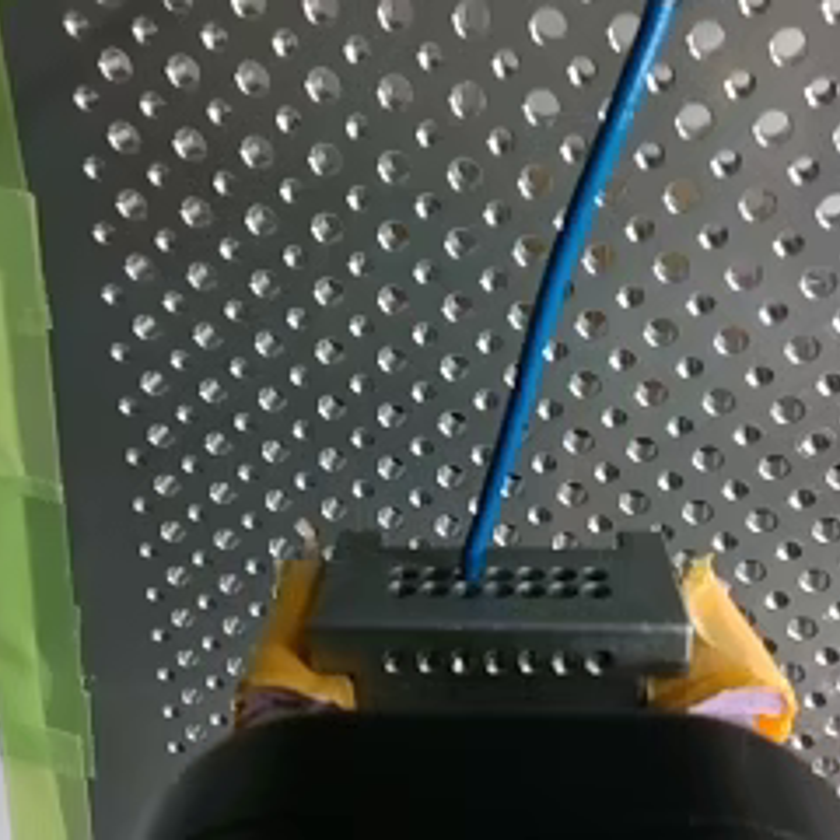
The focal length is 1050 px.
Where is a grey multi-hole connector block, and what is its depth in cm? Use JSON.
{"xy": [568, 621], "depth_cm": 11.3}
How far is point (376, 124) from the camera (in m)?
0.289
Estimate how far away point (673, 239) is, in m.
0.290
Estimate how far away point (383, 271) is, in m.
0.310
